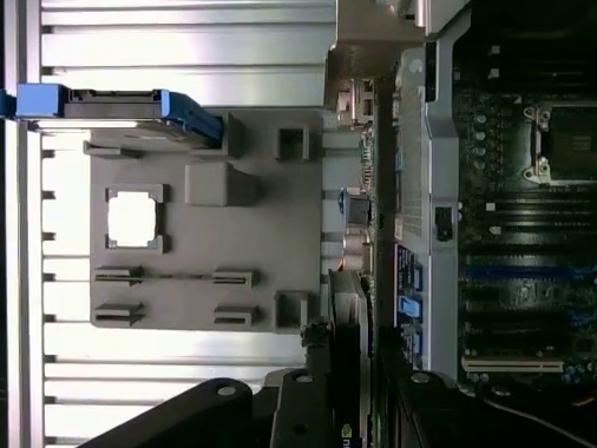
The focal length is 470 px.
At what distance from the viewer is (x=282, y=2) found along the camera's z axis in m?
0.430

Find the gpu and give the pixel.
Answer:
(355, 439)

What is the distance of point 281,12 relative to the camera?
431 millimetres

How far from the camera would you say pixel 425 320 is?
0.275 m

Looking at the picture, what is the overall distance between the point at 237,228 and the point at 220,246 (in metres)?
0.024

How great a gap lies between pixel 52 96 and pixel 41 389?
1.046 feet

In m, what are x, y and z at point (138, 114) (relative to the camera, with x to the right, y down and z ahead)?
(-0.098, -0.067, 0.290)

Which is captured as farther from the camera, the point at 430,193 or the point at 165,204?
the point at 165,204

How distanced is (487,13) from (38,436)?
1.855 feet

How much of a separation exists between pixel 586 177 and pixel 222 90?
34.3 cm

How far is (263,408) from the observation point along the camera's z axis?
0.104 metres

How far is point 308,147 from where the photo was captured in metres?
0.393

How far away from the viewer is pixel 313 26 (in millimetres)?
428

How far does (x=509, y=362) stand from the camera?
401mm

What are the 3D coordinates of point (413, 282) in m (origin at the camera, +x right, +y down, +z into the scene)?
(0.075, 0.038, 0.302)

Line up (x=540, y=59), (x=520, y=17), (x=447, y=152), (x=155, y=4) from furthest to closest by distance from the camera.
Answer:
(x=155, y=4)
(x=540, y=59)
(x=520, y=17)
(x=447, y=152)

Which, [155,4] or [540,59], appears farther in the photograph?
[155,4]

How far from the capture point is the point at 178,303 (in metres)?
0.445
